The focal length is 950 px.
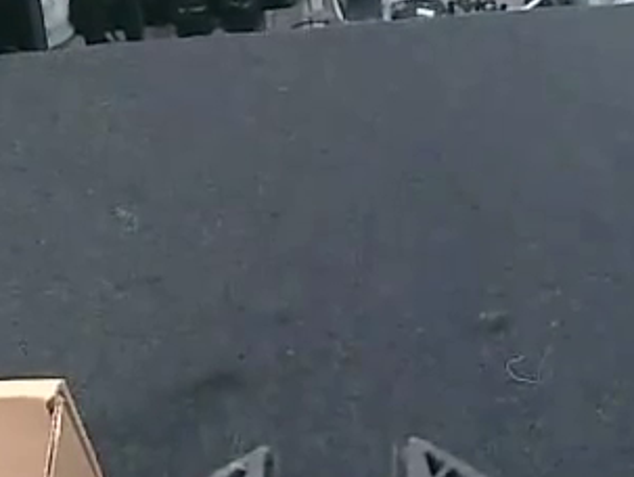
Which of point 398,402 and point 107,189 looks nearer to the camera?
point 398,402

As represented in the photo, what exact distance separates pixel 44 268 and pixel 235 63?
0.378 ft

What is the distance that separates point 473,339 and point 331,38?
0.504ft

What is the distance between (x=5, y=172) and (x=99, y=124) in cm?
3.8

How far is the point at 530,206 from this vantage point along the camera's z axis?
31.3 cm

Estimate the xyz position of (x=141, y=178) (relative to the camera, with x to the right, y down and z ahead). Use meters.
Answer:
(-0.060, -0.020, 0.333)

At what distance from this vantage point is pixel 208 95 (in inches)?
14.22

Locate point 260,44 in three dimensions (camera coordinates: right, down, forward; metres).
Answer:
(-0.022, -0.075, 0.380)

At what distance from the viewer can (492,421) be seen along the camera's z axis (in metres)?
0.259

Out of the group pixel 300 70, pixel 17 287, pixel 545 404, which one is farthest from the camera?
pixel 300 70

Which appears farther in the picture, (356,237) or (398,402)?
(356,237)

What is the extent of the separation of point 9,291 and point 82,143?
2.71 inches

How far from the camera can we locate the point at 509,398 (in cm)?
26.3

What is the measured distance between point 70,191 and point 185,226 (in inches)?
1.77

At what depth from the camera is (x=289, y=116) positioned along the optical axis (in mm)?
350

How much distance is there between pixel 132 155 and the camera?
34.1cm

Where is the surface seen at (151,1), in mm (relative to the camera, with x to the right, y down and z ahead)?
(-193, -277, 1160)

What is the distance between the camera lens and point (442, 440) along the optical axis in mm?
256

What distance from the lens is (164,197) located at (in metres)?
0.326

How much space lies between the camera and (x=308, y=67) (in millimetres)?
368

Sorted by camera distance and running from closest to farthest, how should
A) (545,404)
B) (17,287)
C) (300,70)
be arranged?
(545,404)
(17,287)
(300,70)

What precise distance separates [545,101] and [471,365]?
12.1 centimetres
